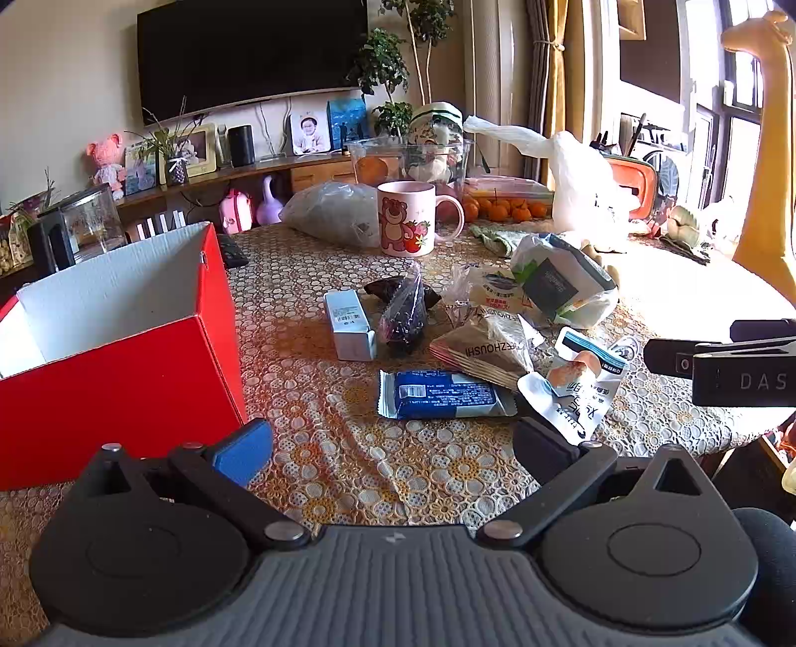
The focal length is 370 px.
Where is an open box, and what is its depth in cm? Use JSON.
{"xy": [124, 348], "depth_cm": 17.1}
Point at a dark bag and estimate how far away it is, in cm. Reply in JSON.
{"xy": [406, 310], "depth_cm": 31.2}
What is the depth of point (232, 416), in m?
0.23
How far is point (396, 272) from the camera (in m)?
0.47
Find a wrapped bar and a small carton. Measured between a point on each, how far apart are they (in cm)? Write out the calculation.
Wrapped bar: at (442, 395), depth ≈ 26.3 cm
Small carton: at (348, 324), depth ≈ 31.7 cm
Gap in the image plane ≈ 9.0 cm
Depth gap = 31.7 − 26.3 = 5.4 cm
Total distance = √(gap in the image plane² + depth gap²) = √(9.0² + 5.4²) = 10.5 cm
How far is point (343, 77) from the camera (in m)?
1.55
